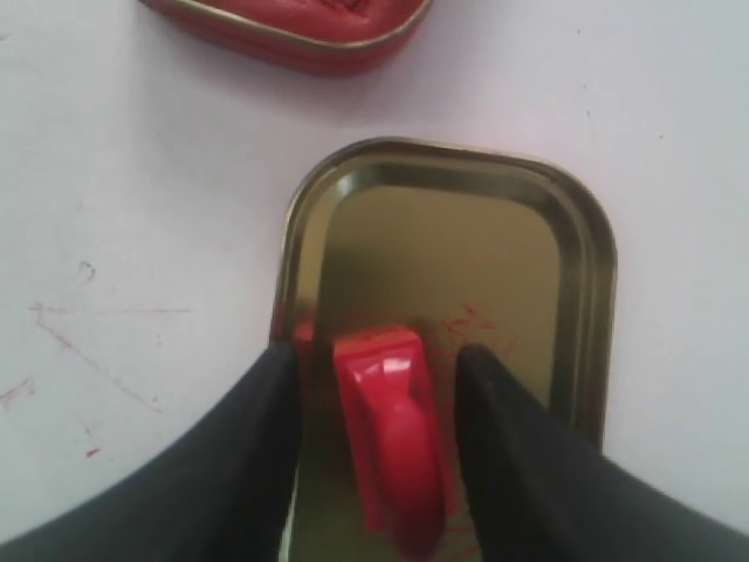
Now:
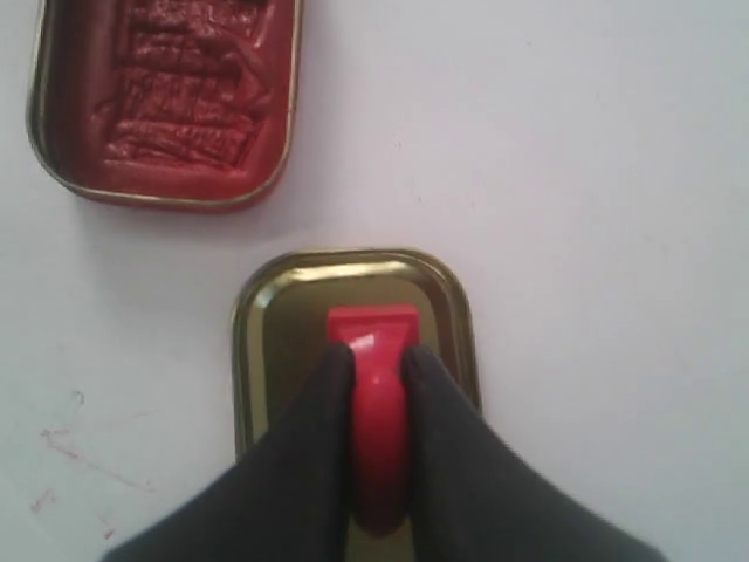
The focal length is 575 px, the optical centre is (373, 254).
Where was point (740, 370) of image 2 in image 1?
out of view
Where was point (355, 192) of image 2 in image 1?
[485, 78]
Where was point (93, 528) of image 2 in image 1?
[74, 440]
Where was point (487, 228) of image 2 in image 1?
[654, 160]
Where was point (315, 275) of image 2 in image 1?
[413, 176]
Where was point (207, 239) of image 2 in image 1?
[282, 102]
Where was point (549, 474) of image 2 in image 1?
[675, 501]
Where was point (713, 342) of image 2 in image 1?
out of view
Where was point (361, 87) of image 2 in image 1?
out of view
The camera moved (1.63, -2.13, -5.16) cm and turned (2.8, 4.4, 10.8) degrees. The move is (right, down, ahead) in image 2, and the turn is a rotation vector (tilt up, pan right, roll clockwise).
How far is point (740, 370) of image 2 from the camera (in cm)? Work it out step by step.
Same point in image 1: out of view, so can't triangulate
Depth by eye ≈ 22.3 cm
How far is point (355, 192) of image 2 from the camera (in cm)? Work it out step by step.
Same point in image 1: (485, 78)
Lens distortion: small
Without the rotation = (485, 78) rotated by (-2.8, -4.4, -10.8) degrees = (407, 96)
Parallax in y = 96 - 192 = -96 px
Pixels from centre = 96 - 254 = -158 px
Depth = (focal length · move down - pixels from centre · move ahead) / parallax = (575 · (-2.13) - (-158) · (-5.16)) / (-96) = (-1224.75 - 815.28) / (-96) = -2040.03 / (-96) = 21.3 cm
